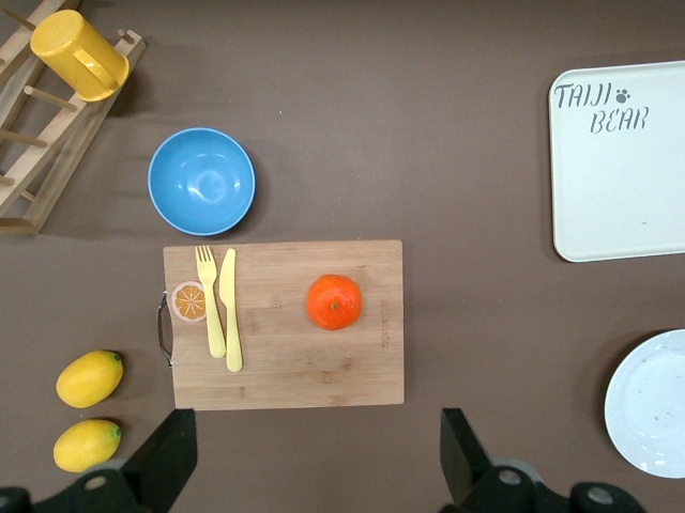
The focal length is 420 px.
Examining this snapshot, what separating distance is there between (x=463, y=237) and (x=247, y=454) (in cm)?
44.9

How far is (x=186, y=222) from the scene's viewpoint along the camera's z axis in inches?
21.22

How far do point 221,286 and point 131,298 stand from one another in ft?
0.445

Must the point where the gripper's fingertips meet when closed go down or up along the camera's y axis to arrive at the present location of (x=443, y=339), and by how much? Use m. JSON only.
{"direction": "down", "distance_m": 0.052}

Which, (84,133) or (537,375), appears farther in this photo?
(537,375)

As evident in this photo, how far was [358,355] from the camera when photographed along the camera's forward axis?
0.588m

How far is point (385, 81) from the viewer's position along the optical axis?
0.565 meters

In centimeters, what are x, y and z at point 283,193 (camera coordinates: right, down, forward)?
(-8.7, -9.3, 57.7)

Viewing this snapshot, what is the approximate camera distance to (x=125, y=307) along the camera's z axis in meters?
0.587

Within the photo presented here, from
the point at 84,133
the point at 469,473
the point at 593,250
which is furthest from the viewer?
the point at 593,250

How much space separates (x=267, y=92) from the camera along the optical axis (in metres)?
0.563

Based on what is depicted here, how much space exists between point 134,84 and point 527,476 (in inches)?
24.97

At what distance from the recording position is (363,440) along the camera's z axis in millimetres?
615

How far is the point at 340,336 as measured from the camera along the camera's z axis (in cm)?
58.4

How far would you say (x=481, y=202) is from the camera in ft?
1.919

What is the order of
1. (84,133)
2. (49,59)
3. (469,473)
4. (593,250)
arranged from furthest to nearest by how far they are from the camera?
(593,250)
(84,133)
(49,59)
(469,473)

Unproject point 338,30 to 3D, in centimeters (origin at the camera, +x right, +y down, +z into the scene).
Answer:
(-1.0, -31.2, 55.7)

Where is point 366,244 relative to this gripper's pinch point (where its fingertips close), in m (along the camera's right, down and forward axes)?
(0.039, -0.085, 0.408)

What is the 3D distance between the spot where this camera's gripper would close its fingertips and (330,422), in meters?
0.480

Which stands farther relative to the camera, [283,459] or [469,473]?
[283,459]

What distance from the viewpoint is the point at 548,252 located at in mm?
594

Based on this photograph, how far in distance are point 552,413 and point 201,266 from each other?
556 mm

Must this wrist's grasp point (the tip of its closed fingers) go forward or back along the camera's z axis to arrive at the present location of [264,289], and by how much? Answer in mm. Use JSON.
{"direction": "forward", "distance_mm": 411}

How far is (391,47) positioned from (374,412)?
1.695 ft

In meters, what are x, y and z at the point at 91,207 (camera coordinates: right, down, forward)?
(-0.354, -0.074, 0.573)

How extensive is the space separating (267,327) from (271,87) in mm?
331

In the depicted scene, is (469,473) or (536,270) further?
(536,270)
